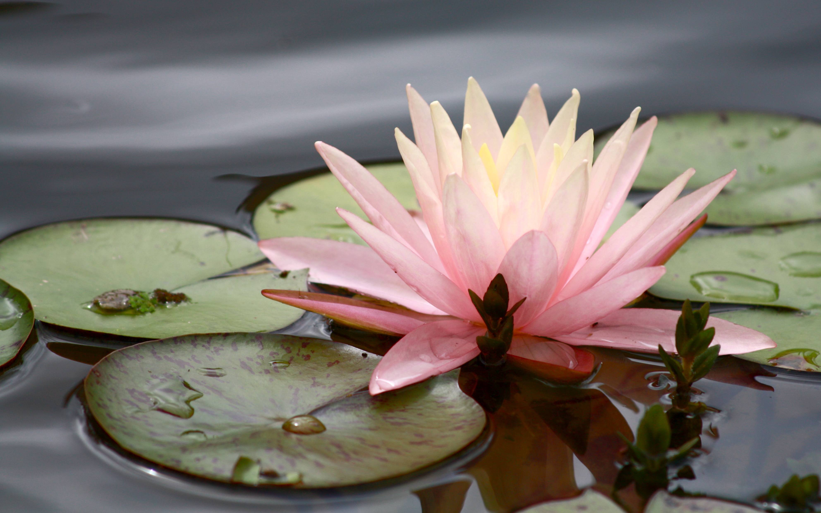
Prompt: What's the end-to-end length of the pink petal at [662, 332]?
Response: Around 6.5 centimetres, longest side.

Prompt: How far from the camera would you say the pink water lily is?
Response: The camera is 23.7 centimetres from the pink water lily.

